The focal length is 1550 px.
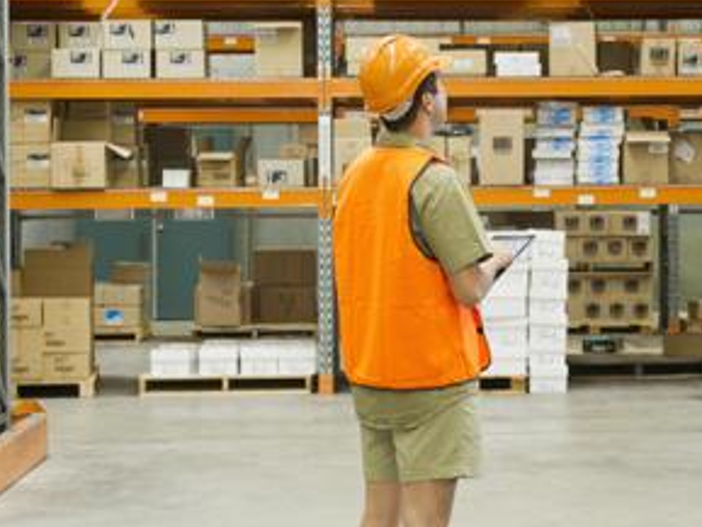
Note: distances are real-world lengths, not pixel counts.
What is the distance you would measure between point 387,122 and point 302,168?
7196mm

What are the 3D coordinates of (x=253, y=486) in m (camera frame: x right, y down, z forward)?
(-0.45, 1.07, 7.56)

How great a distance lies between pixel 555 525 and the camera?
6.43 metres

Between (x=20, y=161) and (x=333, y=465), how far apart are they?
4.18m

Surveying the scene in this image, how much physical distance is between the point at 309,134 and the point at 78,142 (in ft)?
23.8

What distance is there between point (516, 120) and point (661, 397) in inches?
86.5

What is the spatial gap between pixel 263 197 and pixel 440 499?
7.06 metres

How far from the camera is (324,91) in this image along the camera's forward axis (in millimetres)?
10931

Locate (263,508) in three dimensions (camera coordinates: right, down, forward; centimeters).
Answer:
(-38, 109, 701)

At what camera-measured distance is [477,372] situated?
13.4ft

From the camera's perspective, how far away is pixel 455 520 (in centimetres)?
656

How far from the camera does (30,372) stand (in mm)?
11350

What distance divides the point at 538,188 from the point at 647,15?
1.85 m

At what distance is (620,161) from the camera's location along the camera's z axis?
11.0m

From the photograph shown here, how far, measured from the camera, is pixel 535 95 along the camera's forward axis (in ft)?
36.2

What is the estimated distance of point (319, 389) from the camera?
11.2 meters

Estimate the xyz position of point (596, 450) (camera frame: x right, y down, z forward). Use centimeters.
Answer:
(133, 101, 834)

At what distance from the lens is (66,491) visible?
7.61 meters
